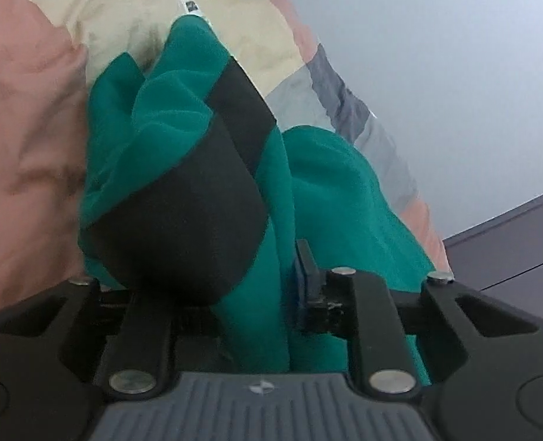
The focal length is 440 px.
[request] From the camera's point of view, which is nearer: the point at (447, 156) or the point at (524, 29)?
[reply] the point at (524, 29)
[request] Pick the farther one: the point at (300, 66) or the point at (511, 190).
[reply] the point at (511, 190)
[request] Seen from the camera, which is farther off, the point at (372, 326) or the point at (527, 142)?
[reply] the point at (527, 142)
[request] please estimate depth for the point at (383, 324)
[reply] 0.08 m
